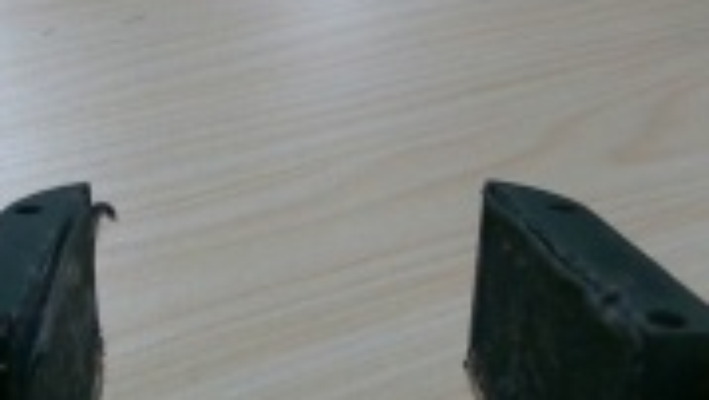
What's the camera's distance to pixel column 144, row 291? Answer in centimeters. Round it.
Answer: Somewhere near 20 centimeters.
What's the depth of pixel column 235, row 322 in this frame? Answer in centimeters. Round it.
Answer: About 19 centimeters from the camera.
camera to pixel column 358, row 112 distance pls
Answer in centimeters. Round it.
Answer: 28 centimeters from the camera.
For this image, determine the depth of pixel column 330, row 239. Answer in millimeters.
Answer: 222 millimeters.
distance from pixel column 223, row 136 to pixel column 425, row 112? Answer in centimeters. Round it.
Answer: Roughly 7 centimeters.
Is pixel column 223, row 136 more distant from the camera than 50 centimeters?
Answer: no
